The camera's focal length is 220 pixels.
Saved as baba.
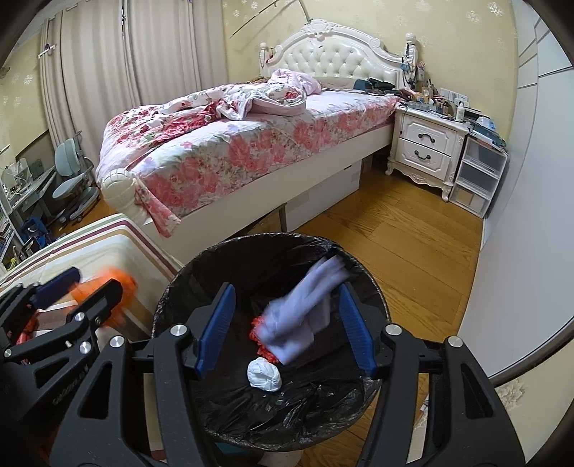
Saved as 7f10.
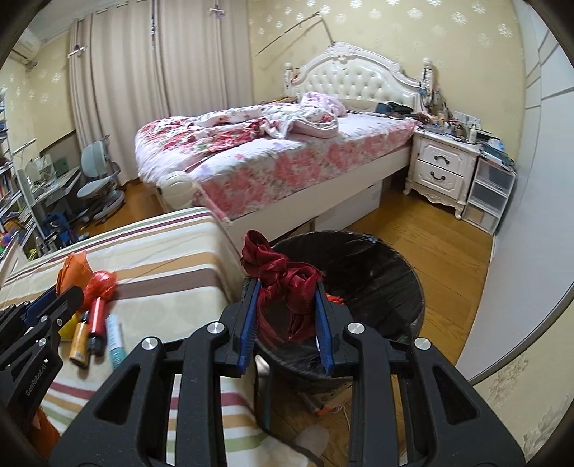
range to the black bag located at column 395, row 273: 33.7 centimetres
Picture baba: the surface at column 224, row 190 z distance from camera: 68.0 centimetres
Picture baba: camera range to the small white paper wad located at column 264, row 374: 25.8 centimetres
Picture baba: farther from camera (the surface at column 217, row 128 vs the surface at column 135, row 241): The surface at column 217, row 128
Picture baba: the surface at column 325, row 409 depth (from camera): 15.7 centimetres
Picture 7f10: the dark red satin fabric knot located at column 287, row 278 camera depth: 11.3 centimetres
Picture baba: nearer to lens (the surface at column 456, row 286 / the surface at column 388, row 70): The surface at column 456, row 286
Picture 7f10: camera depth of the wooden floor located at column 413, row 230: 127.1 centimetres
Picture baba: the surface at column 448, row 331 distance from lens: 65.0 centimetres
